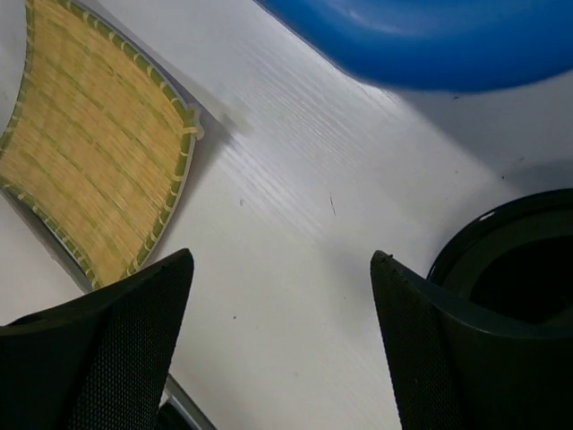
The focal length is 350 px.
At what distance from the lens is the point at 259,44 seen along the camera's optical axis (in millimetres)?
234

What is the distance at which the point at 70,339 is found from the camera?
0.069 meters

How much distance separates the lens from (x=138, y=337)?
9.8cm

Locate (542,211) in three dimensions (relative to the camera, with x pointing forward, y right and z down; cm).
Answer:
(17.4, 12.4, 0.0)

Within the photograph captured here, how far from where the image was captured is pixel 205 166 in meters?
0.272

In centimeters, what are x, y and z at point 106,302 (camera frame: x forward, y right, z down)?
(8.8, -4.8, 2.3)

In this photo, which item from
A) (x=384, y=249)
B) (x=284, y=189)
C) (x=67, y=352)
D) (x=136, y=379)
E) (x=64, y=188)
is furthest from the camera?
(x=64, y=188)

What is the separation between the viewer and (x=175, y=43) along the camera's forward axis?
0.860ft

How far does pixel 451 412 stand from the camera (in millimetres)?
75

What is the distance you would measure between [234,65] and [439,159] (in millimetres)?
151

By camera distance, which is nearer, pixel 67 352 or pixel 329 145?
pixel 67 352

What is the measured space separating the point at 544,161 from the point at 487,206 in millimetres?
35

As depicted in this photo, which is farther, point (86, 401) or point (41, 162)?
point (41, 162)

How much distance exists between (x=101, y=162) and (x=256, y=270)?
0.179m

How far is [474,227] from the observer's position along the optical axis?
0.189 metres

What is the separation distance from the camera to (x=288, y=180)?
0.804 feet

